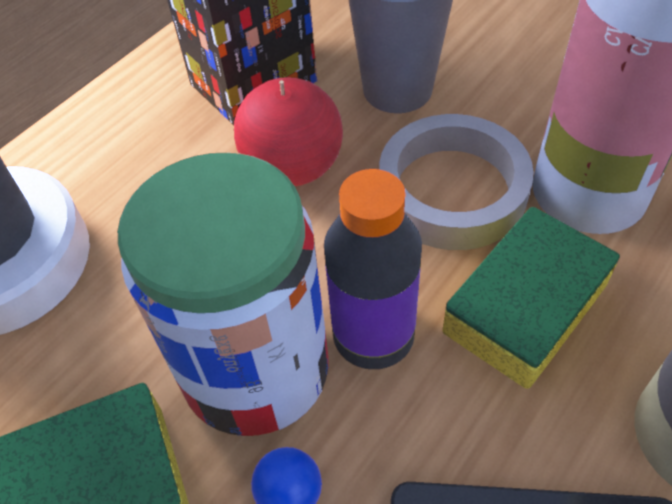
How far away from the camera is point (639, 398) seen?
394mm

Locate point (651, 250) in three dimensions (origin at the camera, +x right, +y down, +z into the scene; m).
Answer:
(0.199, -0.001, 0.453)

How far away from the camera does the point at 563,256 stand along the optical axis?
415mm

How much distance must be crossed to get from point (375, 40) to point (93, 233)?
23.0cm

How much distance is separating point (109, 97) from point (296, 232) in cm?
33.1

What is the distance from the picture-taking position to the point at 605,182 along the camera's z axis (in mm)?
424

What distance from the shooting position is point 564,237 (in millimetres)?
423

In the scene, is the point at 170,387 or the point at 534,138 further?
the point at 534,138

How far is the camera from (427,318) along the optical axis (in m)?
0.432

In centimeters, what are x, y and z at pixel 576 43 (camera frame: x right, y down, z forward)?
(12.8, -11.1, 38.2)

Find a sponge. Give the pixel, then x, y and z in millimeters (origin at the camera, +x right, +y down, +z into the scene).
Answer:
[529,295], at (108, 24, 400)

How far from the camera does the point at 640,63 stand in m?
0.355

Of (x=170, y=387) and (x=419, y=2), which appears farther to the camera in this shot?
(x=419, y=2)

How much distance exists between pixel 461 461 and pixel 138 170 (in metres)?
0.301

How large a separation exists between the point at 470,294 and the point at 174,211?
179 millimetres

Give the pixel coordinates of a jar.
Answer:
(229, 289)

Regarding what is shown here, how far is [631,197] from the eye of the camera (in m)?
0.435

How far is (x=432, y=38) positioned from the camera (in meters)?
0.481
